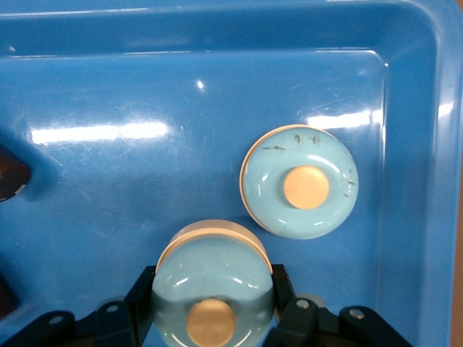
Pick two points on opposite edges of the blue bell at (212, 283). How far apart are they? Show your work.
True span ~ 5.4 cm
Edges: (153, 283), (272, 283)
Span in pixels = 272 - 153 = 119 px
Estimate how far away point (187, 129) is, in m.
0.173
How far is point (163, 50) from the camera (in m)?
0.169
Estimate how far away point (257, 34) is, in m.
0.153
